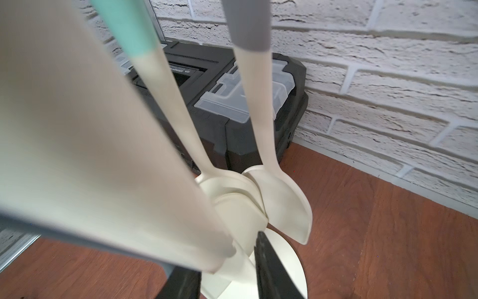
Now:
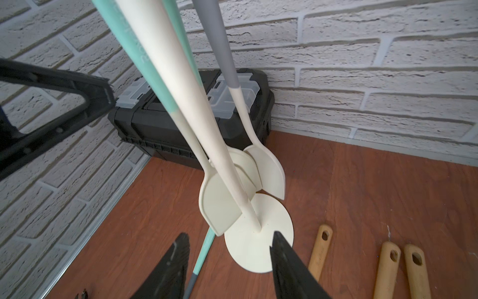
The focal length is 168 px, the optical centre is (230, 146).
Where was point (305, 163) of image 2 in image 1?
[332, 198]
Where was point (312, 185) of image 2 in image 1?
[338, 233]
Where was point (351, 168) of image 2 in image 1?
[397, 222]
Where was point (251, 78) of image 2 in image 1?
[284, 69]
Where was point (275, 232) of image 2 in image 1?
on the gripper
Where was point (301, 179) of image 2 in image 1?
[324, 220]
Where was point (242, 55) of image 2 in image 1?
[276, 35]
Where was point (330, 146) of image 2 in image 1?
[369, 182]
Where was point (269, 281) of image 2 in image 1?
out of view
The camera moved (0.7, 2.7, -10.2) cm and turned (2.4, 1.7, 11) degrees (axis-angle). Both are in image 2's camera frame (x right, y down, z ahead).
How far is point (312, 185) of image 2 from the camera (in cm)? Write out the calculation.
Same point in image 1: (338, 233)
Lens distortion: small, but non-square pixels can throw off triangulation
Depth by eye ≈ 37.5 cm
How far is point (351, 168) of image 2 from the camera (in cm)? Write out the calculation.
Same point in image 1: (397, 222)
Lens distortion: small
With the camera's turn undone = (397, 222) rotated by (-2.4, -1.7, -11) degrees = (402, 196)
Disparity in x = 402 − 351 = 51 px
Pixels from centre = 402 − 230 = 172 px
Depth = (focal length × move right − pixels from centre × move ahead) / disparity = (168 × 0.7 − 172 × (-10.2)) / 51 = (117.6 − (-1754.4)) / 51 = 1872 / 51 = 36.7 cm
